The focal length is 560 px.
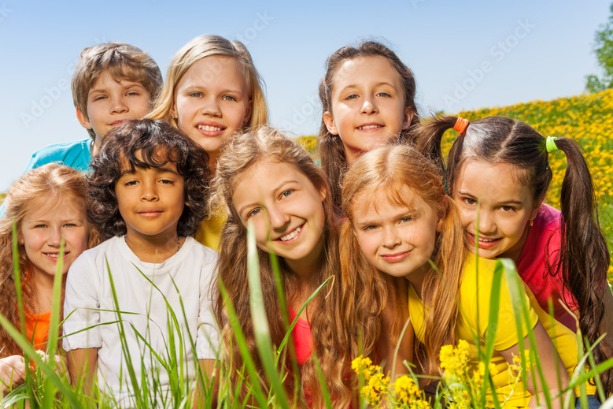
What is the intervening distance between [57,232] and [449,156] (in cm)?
202

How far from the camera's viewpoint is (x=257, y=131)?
2798mm

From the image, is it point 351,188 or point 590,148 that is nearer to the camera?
point 351,188

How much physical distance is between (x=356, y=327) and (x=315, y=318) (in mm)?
206

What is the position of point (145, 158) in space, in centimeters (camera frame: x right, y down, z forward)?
(-78, -22, 269)

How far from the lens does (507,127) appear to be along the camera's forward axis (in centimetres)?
271

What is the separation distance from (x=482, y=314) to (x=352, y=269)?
0.55m

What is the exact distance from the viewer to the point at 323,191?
2691 mm

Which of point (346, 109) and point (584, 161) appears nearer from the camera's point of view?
point (584, 161)

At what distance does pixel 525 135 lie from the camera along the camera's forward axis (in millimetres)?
2703

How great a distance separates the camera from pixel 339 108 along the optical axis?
3.52m

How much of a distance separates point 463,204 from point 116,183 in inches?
64.9

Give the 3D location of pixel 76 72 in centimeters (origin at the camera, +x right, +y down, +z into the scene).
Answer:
(-162, -93, 391)

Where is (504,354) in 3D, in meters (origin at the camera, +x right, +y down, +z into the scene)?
(0.77, 0.58, 2.24)

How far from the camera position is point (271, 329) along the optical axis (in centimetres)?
259

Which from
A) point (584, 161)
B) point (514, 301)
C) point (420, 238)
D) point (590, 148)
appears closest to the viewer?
point (514, 301)

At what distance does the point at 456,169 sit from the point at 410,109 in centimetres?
110

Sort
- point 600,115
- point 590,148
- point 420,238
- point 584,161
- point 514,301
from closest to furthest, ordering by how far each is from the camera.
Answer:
1. point 514,301
2. point 420,238
3. point 584,161
4. point 590,148
5. point 600,115

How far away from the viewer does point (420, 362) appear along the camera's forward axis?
8.20ft

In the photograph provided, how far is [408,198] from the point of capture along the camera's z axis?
2289mm

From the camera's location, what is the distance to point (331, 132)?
377cm

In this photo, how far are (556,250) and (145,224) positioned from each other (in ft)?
6.63

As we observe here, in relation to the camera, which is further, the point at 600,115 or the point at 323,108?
the point at 600,115
